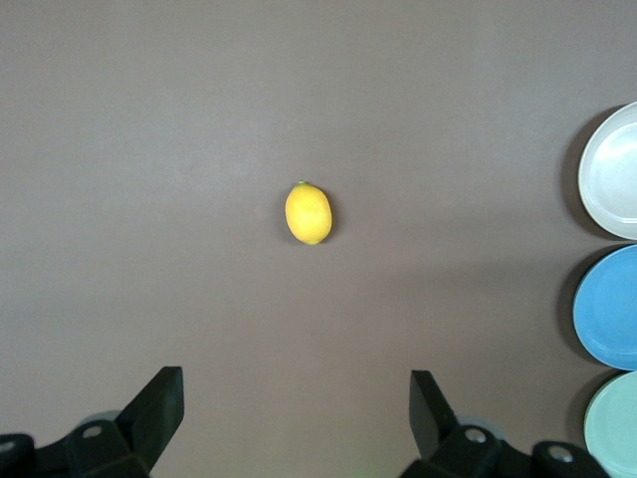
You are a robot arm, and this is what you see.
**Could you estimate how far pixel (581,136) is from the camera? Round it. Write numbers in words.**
fifty-six centimetres

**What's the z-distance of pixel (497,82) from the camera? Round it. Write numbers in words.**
fifty-five centimetres

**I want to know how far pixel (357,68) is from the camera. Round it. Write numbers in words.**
fifty-six centimetres

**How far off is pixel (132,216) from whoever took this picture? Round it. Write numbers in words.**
sixty centimetres

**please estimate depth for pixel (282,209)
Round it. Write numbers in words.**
fifty-nine centimetres

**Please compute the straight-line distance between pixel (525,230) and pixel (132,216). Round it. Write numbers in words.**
sixty centimetres

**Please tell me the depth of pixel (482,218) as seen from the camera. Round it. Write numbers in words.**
fifty-eight centimetres

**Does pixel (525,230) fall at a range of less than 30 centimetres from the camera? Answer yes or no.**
no

